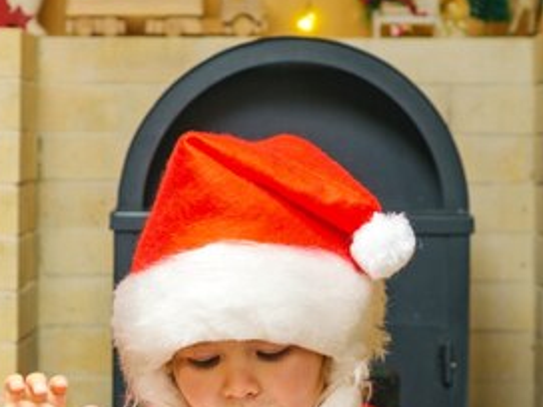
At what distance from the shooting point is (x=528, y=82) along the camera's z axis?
143 inches

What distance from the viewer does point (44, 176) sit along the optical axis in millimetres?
3664

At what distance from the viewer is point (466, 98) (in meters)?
3.63

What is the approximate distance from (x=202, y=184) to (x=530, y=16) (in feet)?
6.07

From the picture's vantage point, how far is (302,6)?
12.5ft

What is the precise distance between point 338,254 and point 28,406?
1.37 feet

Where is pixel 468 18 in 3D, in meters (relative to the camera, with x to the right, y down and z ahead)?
(0.38, -0.36, 3.75)

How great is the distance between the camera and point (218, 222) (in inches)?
74.9

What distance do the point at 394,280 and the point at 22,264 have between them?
70 centimetres

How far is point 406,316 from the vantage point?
3302mm

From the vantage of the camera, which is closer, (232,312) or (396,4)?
(232,312)

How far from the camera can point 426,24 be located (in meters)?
3.65

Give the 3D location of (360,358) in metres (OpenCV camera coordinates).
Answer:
(0.09, 0.16, 2.00)

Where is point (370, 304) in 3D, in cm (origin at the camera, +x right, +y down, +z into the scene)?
(10, 10, 199)

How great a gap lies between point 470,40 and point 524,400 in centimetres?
70

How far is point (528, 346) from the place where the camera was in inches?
146

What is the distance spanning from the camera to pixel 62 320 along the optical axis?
3663 mm

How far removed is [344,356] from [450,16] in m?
1.87

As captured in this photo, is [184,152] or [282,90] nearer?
[184,152]

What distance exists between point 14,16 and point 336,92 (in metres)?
0.60

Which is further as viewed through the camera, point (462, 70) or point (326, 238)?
point (462, 70)
